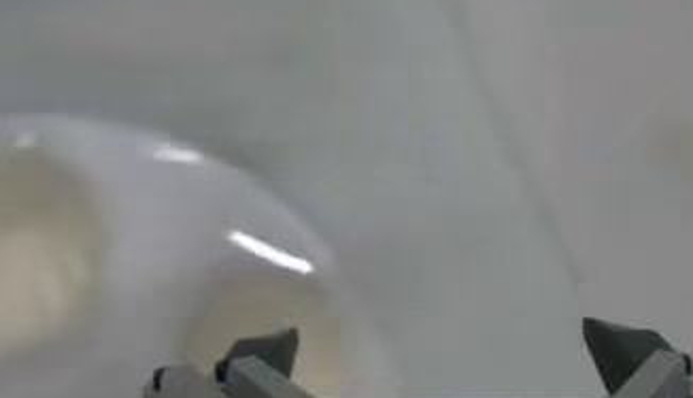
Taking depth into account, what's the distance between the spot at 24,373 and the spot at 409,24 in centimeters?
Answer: 33.2 cm
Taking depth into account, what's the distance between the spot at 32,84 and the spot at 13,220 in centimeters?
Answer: 9.5 cm
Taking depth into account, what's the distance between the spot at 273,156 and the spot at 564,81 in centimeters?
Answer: 23.3 cm
